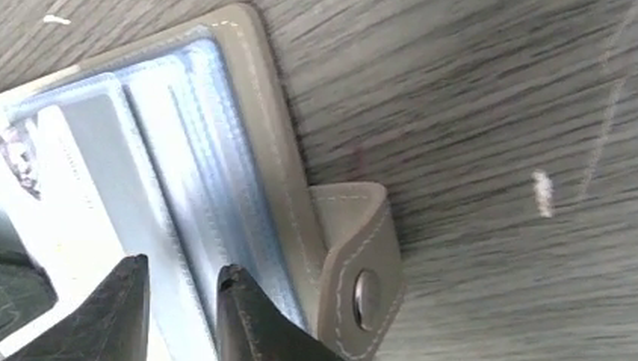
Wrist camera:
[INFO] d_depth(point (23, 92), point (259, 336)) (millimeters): 78
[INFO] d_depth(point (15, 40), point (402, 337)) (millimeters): 29
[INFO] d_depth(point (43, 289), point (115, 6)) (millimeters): 36
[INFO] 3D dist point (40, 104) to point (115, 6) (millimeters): 35
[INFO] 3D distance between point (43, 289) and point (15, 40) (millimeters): 75
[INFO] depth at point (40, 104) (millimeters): 165
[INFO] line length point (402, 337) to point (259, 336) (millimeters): 57
